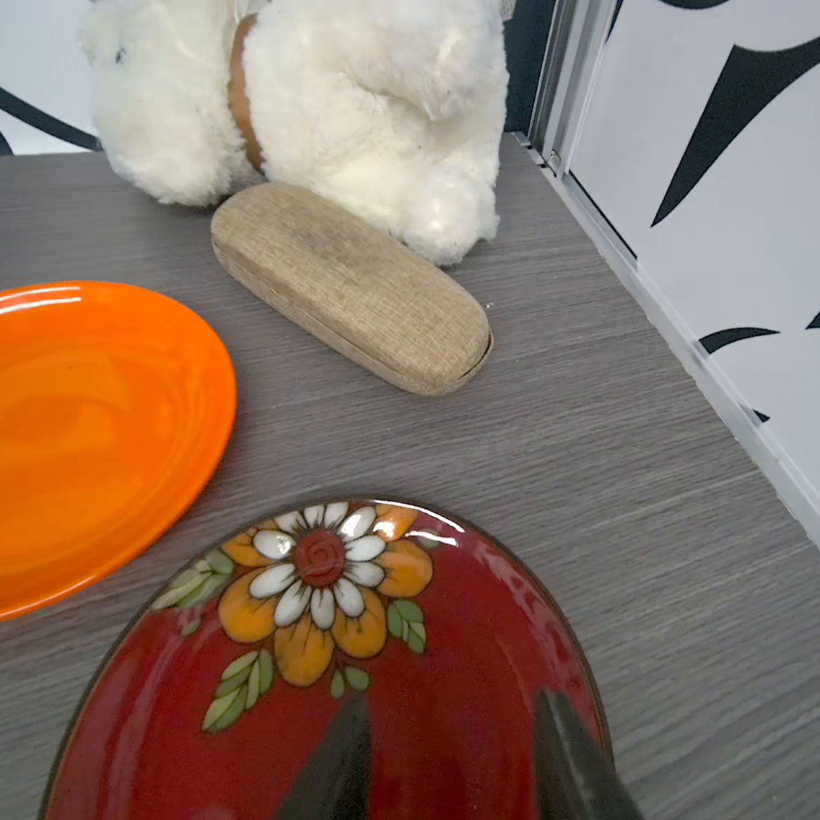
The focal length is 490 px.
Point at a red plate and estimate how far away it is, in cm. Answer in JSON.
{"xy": [319, 658], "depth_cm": 16.3}
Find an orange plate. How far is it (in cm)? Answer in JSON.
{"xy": [6, 450], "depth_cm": 19.6}
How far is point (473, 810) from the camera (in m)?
0.143
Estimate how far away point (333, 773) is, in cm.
7.5
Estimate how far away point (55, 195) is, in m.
0.308
